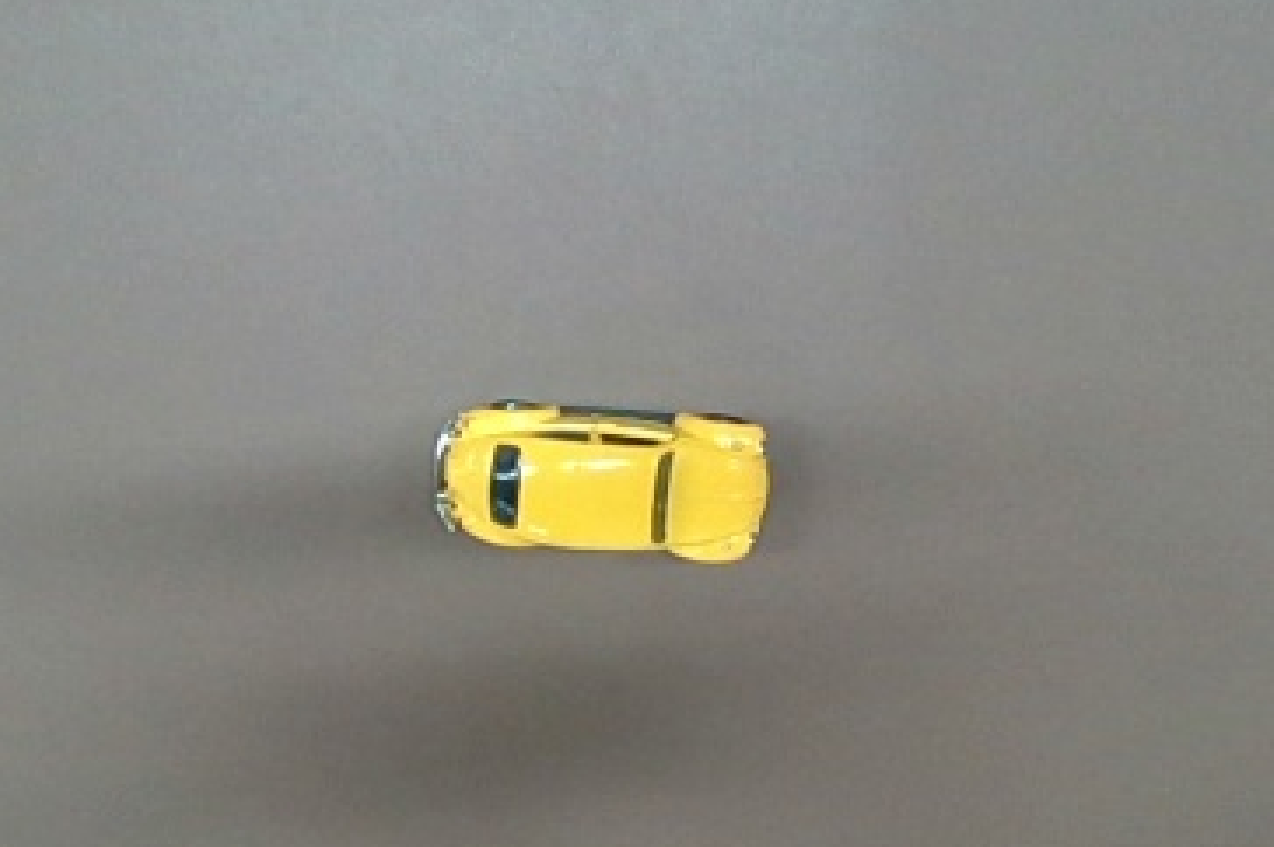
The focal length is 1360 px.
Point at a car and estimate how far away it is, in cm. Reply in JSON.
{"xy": [607, 484], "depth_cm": 42.6}
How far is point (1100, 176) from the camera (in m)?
0.441
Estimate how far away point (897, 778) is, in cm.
48.3
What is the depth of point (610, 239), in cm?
44.4
